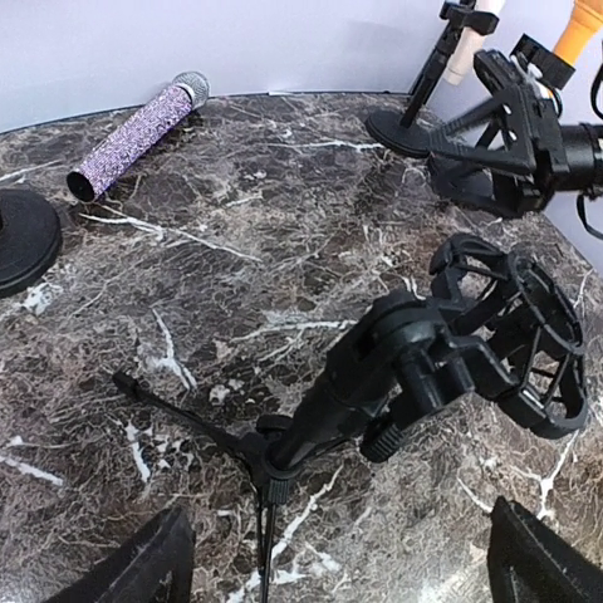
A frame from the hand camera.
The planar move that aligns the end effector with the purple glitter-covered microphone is 18.1 cm left and 10.6 cm up.
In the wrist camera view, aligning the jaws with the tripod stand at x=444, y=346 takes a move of 2.9 cm right and 2.8 cm up.
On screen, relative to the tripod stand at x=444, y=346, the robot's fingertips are lower.
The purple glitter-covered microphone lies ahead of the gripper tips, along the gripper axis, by 37.6 cm.
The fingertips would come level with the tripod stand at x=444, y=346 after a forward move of 4.1 cm.
